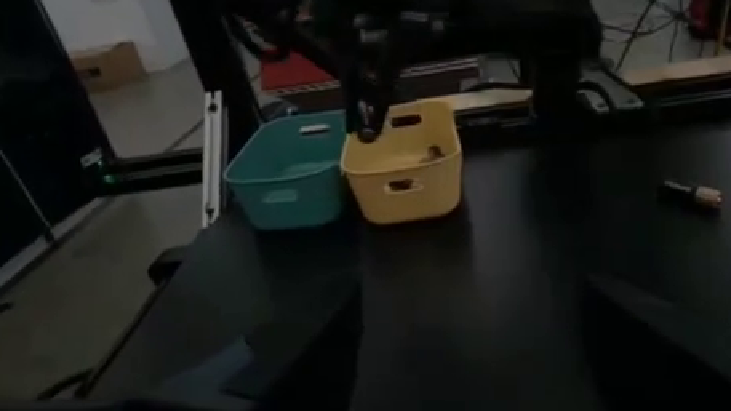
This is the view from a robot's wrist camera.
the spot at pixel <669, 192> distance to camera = 39.4 cm
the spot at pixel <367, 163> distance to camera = 53.3 cm
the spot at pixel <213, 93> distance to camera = 58.1 cm
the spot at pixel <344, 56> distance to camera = 33.7 cm
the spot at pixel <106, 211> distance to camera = 274.3 cm
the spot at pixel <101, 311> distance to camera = 194.4 cm
